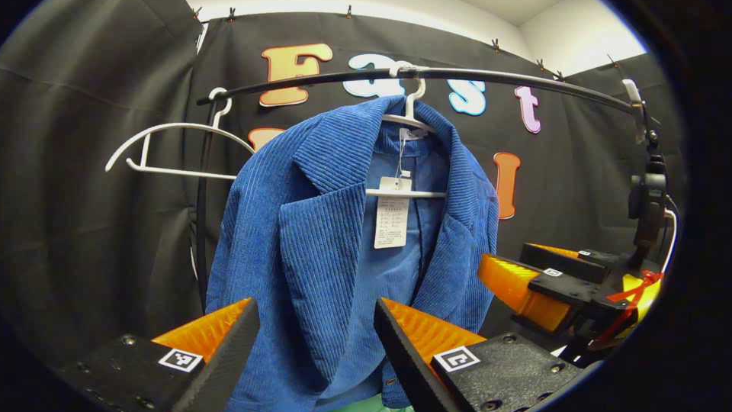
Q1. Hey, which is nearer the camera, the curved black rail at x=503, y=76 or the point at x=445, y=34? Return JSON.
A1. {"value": "curved black rail at x=503, y=76"}

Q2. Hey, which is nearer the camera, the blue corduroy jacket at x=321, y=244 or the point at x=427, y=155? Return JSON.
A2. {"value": "blue corduroy jacket at x=321, y=244"}

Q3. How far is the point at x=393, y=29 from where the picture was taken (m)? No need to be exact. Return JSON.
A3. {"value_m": 0.77}

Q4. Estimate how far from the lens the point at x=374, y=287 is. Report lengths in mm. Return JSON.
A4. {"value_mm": 298}

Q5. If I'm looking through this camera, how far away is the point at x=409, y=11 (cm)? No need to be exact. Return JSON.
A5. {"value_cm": 80}

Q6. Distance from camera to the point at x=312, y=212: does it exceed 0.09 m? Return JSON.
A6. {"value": true}

